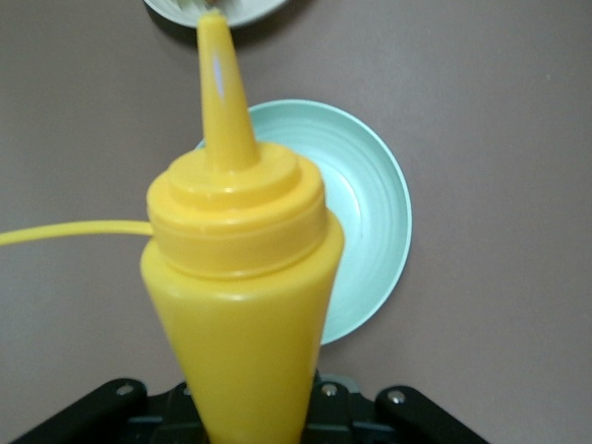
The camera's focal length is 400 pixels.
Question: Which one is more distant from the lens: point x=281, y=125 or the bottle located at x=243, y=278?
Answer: Point x=281, y=125.

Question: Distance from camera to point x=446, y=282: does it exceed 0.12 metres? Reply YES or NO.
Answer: YES.

